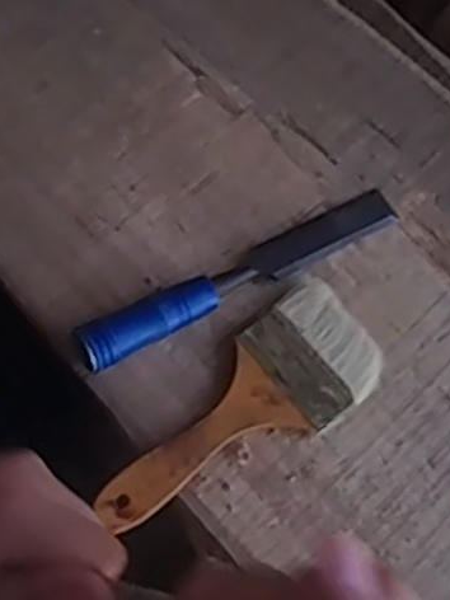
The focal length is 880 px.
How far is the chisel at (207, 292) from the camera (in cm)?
53.2
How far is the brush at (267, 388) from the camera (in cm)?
50.8
